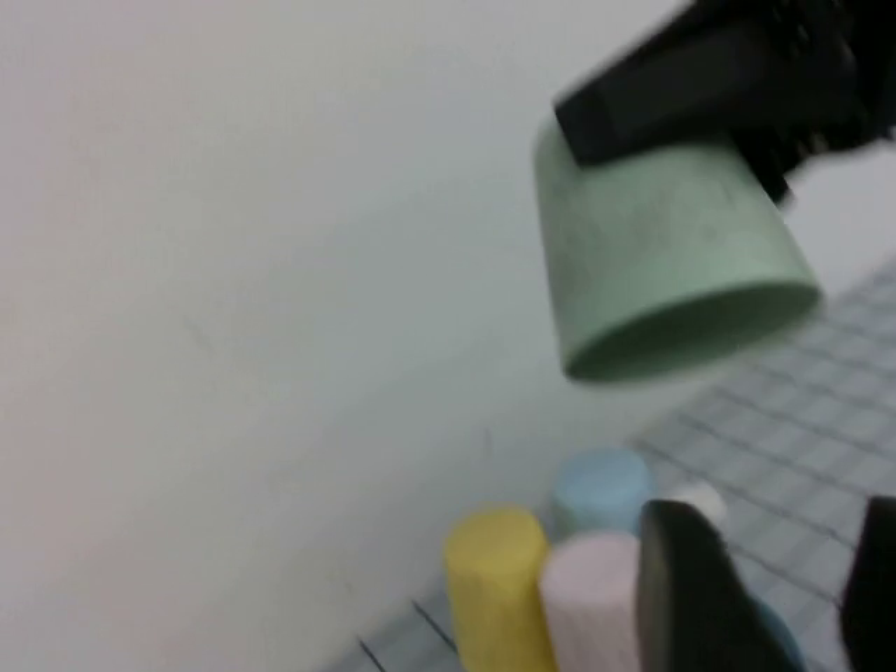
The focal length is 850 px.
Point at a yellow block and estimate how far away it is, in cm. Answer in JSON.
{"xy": [496, 552], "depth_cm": 45.2}
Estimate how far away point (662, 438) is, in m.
0.746
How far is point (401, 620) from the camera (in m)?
0.601
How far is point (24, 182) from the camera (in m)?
0.405
